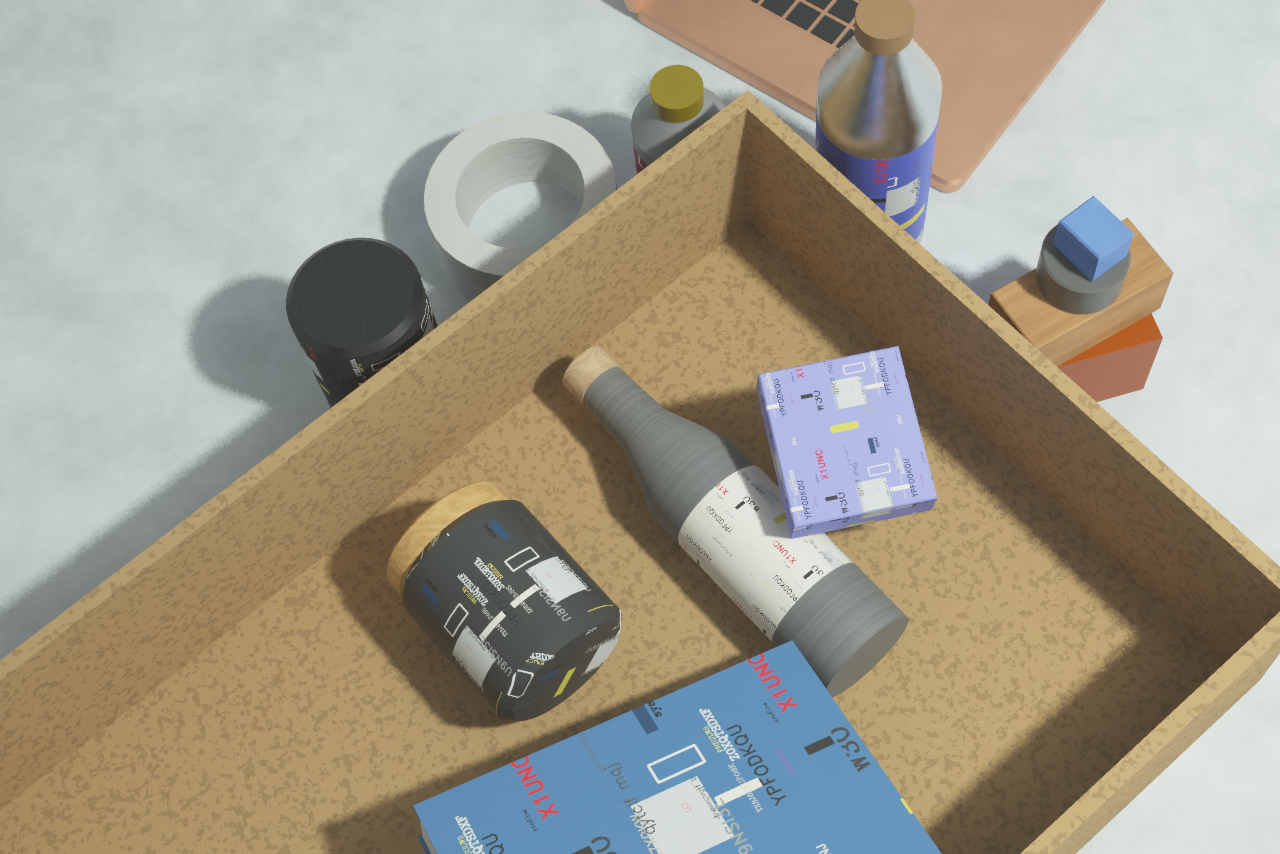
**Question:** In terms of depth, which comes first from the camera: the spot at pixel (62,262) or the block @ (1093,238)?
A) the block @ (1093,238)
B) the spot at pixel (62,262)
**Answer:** A)

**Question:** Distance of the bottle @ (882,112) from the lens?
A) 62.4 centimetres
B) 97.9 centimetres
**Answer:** B)

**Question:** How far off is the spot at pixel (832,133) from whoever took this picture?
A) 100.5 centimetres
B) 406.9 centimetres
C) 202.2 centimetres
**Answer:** A)

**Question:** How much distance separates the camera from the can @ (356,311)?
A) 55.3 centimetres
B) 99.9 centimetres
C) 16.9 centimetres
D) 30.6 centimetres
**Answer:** B)

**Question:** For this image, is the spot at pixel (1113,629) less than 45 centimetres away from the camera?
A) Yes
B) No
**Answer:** B)

